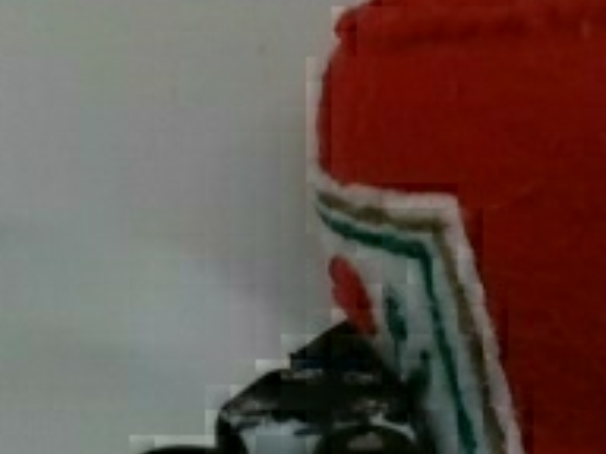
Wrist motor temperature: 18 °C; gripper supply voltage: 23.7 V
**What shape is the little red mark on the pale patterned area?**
Oval

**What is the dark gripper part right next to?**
The red item's pale, striped section

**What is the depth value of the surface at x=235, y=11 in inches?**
Roughly 7 inches.

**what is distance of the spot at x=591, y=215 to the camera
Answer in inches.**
Roughly 5 inches.

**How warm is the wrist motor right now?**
The wrist motor is at 18 °C.

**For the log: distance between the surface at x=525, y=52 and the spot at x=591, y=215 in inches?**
Roughly 1 inch.

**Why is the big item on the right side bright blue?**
It isn't blue; it's red.

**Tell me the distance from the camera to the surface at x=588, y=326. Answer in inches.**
Roughly 5 inches.

